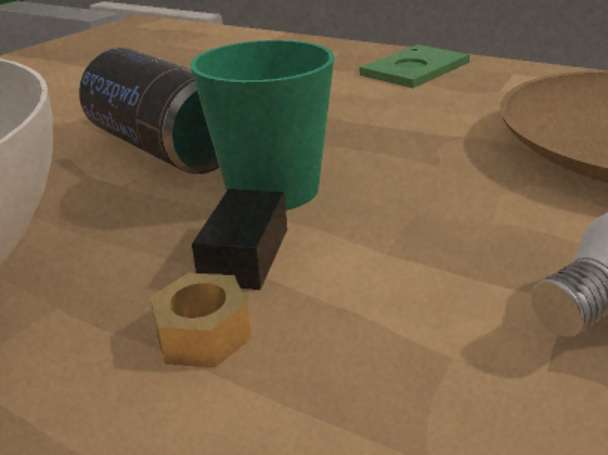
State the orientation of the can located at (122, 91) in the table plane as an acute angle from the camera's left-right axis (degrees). 47°
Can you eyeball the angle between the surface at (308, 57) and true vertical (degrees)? 9°
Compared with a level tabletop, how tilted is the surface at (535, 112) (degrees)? 33°
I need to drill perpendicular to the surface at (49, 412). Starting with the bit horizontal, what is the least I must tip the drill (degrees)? 90°
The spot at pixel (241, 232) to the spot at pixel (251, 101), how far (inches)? 2.9 inches
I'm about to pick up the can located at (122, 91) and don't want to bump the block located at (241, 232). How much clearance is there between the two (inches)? 2.6 inches
